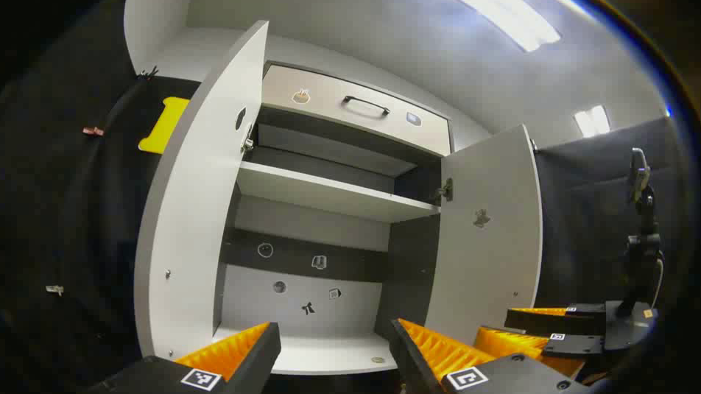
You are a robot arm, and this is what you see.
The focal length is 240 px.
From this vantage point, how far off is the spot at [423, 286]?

51.6 centimetres

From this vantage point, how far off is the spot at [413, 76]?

193.4 centimetres

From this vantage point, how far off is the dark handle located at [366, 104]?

53.8 centimetres

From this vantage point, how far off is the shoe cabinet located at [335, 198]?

54.9 centimetres

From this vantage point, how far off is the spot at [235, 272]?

58.3 centimetres

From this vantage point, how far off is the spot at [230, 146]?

30.6 centimetres

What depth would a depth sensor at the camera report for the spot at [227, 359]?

8.0 centimetres

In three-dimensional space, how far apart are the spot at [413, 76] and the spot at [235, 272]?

226.4 centimetres

